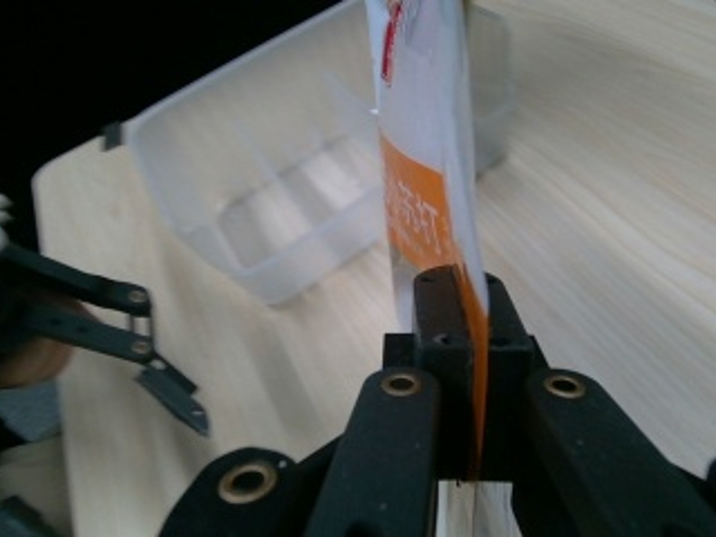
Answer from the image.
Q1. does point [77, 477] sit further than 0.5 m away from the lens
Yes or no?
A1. no

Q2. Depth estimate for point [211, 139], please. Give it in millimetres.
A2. 375 mm from the camera.

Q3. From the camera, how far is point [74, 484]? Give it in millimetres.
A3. 301 mm, roughly.

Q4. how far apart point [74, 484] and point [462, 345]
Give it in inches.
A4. About 12 in apart.

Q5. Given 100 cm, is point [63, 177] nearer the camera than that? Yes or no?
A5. yes

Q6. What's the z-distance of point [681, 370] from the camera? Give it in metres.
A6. Its depth is about 0.23 m.

